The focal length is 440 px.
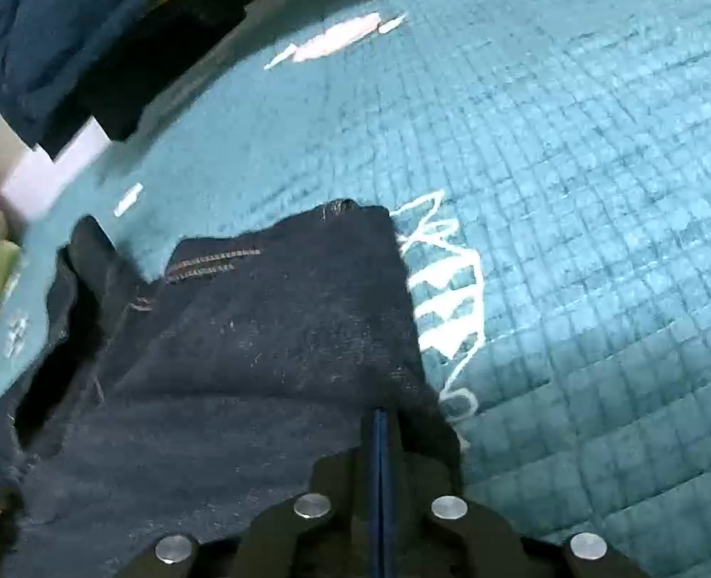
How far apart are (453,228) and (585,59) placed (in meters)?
0.107

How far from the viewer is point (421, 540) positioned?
70 millimetres

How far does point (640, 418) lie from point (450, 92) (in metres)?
0.169

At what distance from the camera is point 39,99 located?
0.353 metres

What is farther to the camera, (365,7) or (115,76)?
(115,76)

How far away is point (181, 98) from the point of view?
0.578m

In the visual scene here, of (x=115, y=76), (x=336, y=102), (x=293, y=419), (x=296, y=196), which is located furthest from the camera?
(x=115, y=76)

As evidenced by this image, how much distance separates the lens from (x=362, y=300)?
139 mm

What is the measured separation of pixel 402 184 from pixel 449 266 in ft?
0.169

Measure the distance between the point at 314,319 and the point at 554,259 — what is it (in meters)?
0.076

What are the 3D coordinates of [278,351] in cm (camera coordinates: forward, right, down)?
(14.2, -2.5, 2.0)

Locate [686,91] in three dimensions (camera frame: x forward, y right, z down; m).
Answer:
(0.118, 0.121, -0.076)

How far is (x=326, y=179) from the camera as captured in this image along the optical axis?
0.210m

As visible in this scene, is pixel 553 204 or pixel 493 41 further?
pixel 493 41

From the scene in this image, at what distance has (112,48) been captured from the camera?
1.243 ft

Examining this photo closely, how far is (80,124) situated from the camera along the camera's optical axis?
0.466 metres

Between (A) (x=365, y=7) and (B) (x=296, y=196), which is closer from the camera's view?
(B) (x=296, y=196)

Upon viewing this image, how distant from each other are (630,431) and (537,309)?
0.041m

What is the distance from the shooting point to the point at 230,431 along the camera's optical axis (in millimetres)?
139

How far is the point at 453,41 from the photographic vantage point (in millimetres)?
231

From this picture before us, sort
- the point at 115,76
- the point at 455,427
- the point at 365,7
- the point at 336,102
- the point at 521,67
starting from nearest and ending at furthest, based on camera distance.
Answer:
the point at 455,427
the point at 521,67
the point at 336,102
the point at 365,7
the point at 115,76

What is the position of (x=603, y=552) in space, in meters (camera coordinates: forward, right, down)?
(0.059, 0.043, 0.046)

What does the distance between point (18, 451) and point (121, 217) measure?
9.99 inches
